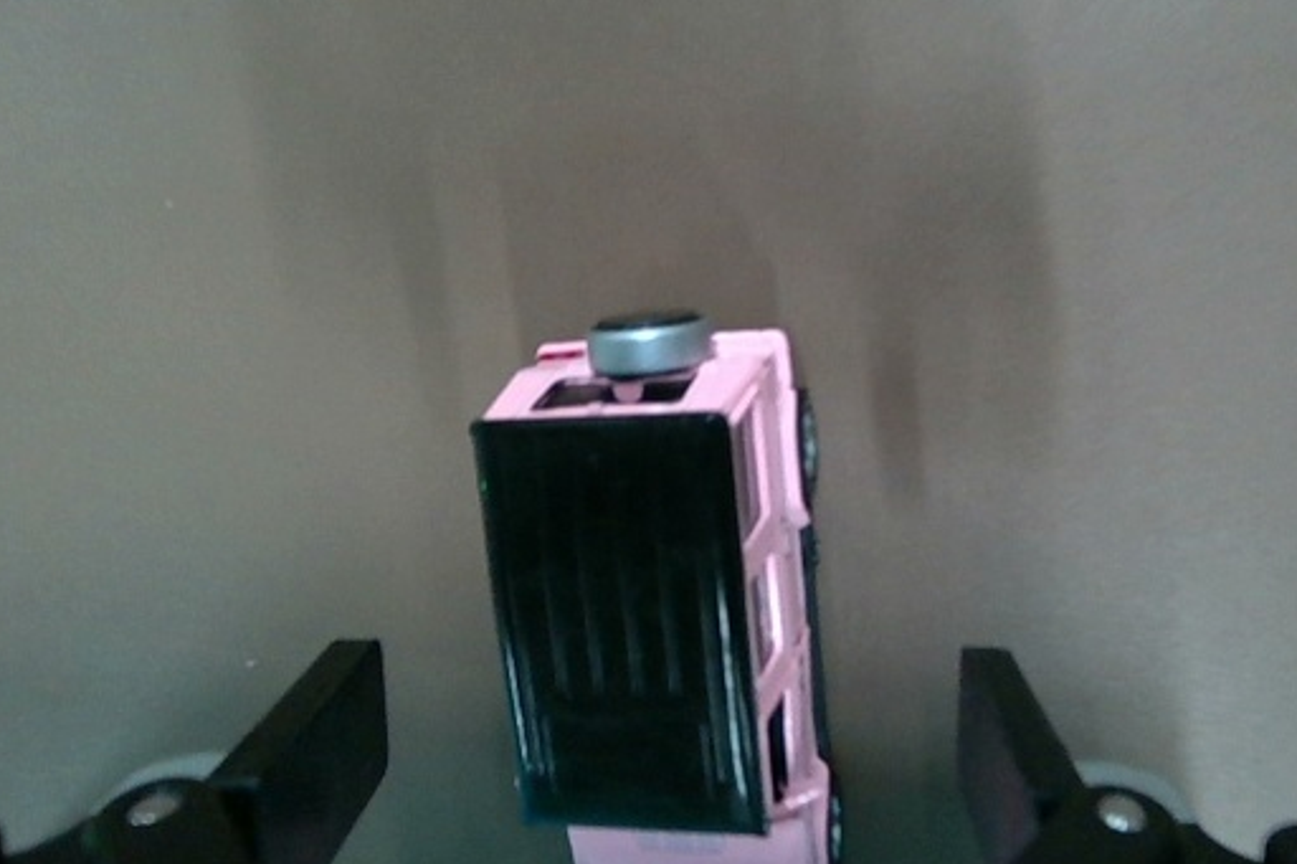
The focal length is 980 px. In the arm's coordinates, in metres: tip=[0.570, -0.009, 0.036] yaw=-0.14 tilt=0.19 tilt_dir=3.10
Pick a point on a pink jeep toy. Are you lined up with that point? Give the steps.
Pink jeep toy: pixel (680, 586)
Going straight down, the gripper lands at: (681, 667)
Error right in the image ≈ 0.003 m
Error up in the image ≈ 0.020 m
Image right, in the arm's axes = (cos(yaw), sin(yaw)) = (cos(-0.14), sin(-0.14)) = (0.990, -0.140)
Image up, in the arm's axes = (-sin(yaw), cos(yaw)) = (0.140, 0.990)
Move = error right × image right + error up × image up = 0.003 × (0.990, -0.140) + 0.020 × (0.140, 0.990) = (0.006, 0.019) m
Target = tip + move = (0.570, -0.009) + (0.006, 0.019) = (0.576, 0.010) m
Distance to move = √(0.006² + 0.019²) = 0.01992 m
Lined up (within 0.02 m)? 0.01992 < 0.02, so yes
